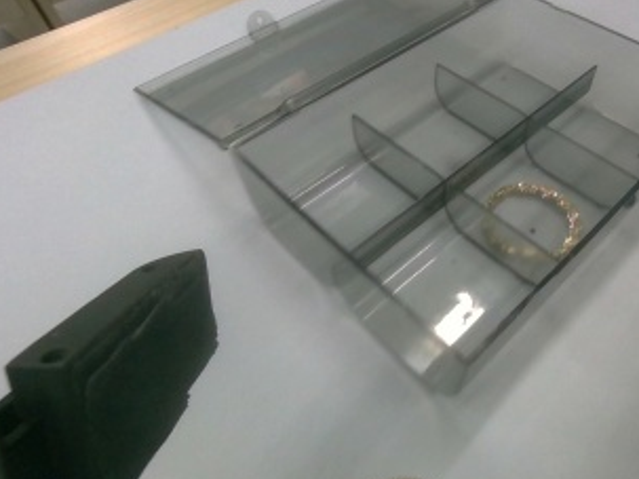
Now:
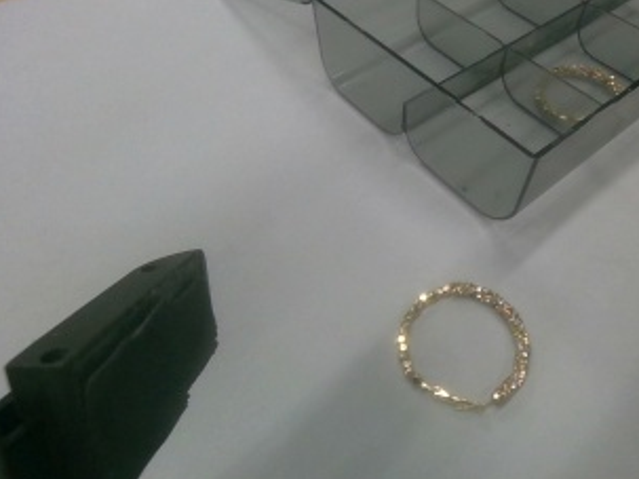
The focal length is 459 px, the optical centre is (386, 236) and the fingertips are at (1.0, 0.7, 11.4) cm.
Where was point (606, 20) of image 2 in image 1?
[551, 131]
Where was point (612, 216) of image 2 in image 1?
[569, 371]
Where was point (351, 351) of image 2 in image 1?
out of view
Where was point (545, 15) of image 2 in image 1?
[492, 124]
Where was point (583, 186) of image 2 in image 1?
[538, 331]
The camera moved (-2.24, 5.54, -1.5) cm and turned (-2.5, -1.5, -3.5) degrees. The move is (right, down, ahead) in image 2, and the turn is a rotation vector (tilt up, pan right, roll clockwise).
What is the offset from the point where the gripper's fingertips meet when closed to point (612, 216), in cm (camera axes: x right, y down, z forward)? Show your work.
In image 1: (569, 371)
Lens distortion: small
Without the rotation = (569, 371) rotated by (2.5, 1.5, 3.5) degrees = (573, 362)
Parallax in y = 362 - 216 = 146 px
Pixels from centre = 362 - 236 = 126 px
Depth = (focal length · move down - pixels from centre · move ahead) / parallax = (459 · 5.54 - 126 · (-1.5)) / 146 = (2542.86 - (-189)) / 146 = 2731.86 / 146 = 18.7 cm
Right of the camera = (x - centre x) · depth / focal length = (612 - 386) · 18.7 / 459 = 9.2 cm
Down from the camera = (y - centre y) · depth / focal length = (216 - 236) · 18.7 / 459 = -0.8 cm
Offset = (right, down, depth) - fingertips = (9.2, -0.8, 18.7) - (1.0, 0.7, 11.4) = (8.2, -1.5, 7.3) cm
Is that point where the fingertips would close? no
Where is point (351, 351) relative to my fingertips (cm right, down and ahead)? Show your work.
In image 1: out of view, so can't triangulate
Depth by eye ≈ 15.4 cm
Right of the camera = (x - centre x) · depth / focal length = (351 - 386) · 15.4 / 459 = -1.2 cm
Down from the camera = (y - centre y) · depth / focal length = (351 - 236) · 15.4 / 459 = 3.9 cm
Offset = (right, down, depth) - fingertips = (-1.2, 3.9, 15.4) - (1.0, 0.7, 11.4) = (-2.2, 3.2, 4.0) cm
Is that point where the fingertips would close? no
